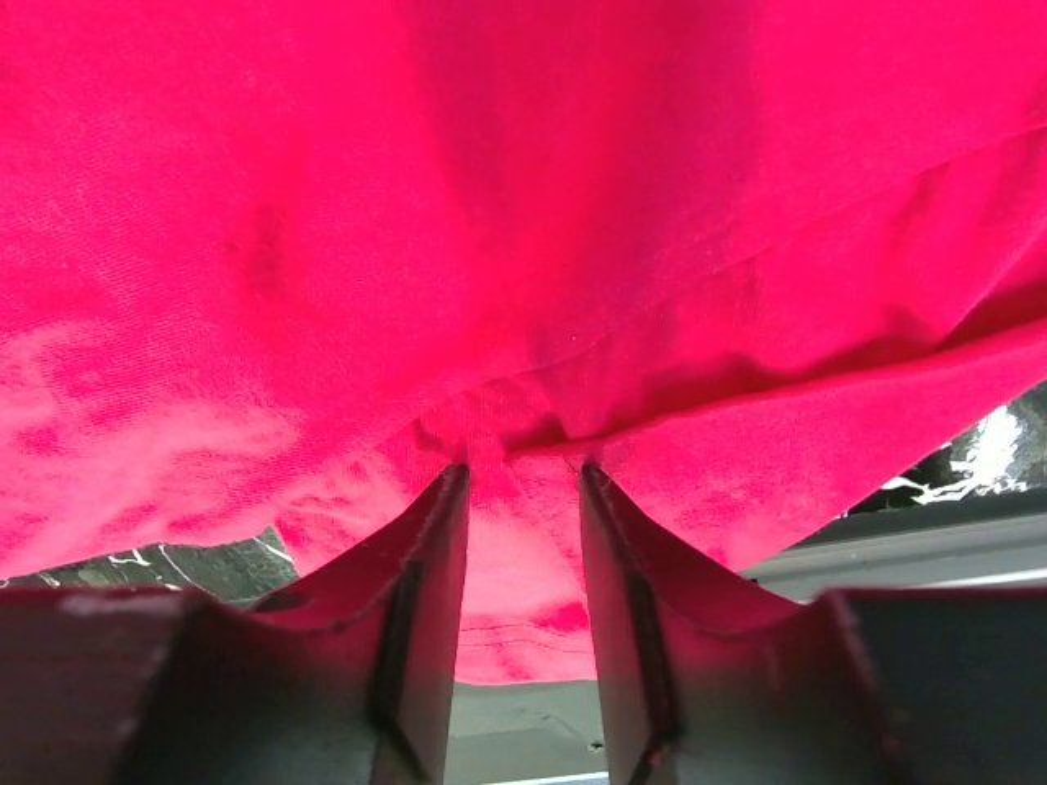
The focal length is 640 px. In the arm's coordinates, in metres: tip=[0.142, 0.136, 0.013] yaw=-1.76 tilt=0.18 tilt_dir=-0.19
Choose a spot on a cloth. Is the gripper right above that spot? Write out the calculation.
Cloth: pixel (714, 249)
Spot straight below the gripper: (522, 476)
Offset right in the picture ≈ 0.033 m
Offset up in the picture ≈ 0.060 m
Picture right, in the arm's axes = (cos(yaw), sin(yaw)) = (cos(-1.76), sin(-1.76)) = (-0.188, -0.982)
Picture up, in the arm's axes = (-sin(yaw), cos(yaw)) = (0.982, -0.188)
Move = offset right × picture right + offset up × picture up = 0.033 × (-0.188, -0.982) + 0.060 × (0.982, -0.188) = (0.053, -0.044) m
New position = tip + move = (0.142, 0.136) + (0.053, -0.044) = (0.195, 0.092) m
Distance to move = √(0.053² + (-0.044)²) = 0.069 m
Lined up (within 0.02 m)? 0.069 ≥ 0.02, so no
